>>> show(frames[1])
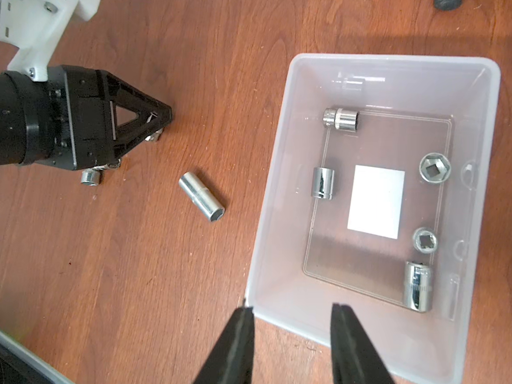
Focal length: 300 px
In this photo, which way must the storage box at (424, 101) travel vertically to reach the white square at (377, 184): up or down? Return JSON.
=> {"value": "down"}
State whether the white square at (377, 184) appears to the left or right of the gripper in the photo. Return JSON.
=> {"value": "right"}
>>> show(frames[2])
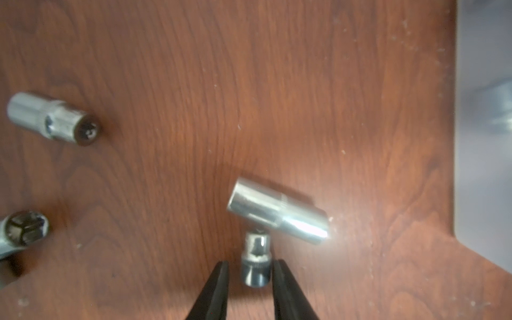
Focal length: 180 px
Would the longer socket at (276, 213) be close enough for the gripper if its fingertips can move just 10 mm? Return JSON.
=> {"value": false}
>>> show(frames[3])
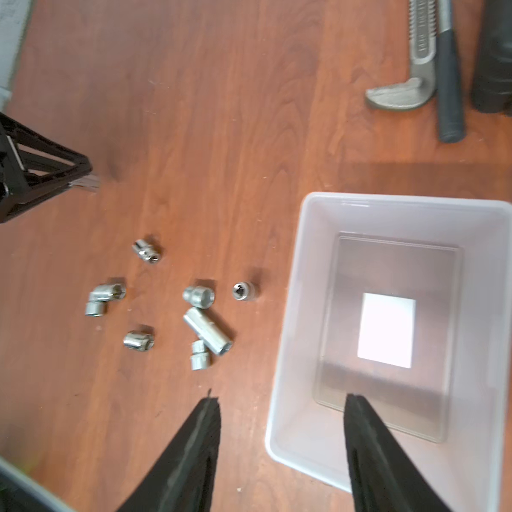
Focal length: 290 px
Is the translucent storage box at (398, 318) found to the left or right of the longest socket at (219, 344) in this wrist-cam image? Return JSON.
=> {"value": "right"}
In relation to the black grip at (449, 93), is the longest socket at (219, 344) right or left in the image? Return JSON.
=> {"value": "left"}
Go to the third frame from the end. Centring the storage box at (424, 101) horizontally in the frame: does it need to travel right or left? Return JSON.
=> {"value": "left"}
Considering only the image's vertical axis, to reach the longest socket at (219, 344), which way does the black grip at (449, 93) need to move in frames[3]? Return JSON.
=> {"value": "down"}
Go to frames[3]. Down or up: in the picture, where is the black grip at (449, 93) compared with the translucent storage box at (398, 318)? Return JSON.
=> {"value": "up"}
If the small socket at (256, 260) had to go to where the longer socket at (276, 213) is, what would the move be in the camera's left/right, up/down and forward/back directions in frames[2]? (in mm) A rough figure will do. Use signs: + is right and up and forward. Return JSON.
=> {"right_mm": 10, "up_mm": 24, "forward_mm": -5}
